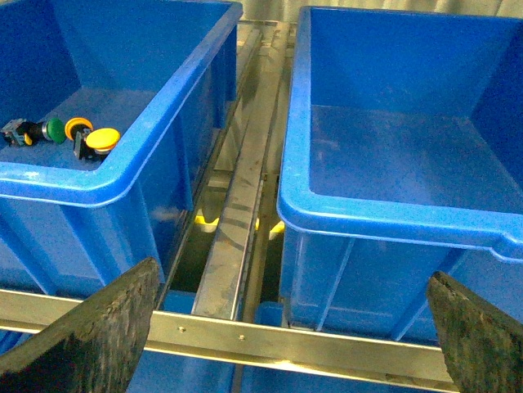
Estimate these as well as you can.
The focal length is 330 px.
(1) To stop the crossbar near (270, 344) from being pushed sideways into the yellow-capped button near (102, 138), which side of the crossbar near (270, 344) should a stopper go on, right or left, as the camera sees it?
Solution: left
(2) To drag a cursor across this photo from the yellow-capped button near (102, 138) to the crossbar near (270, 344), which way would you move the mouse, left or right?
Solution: right
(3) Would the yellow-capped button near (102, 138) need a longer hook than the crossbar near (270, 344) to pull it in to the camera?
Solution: yes
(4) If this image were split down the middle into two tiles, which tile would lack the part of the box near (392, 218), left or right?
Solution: left
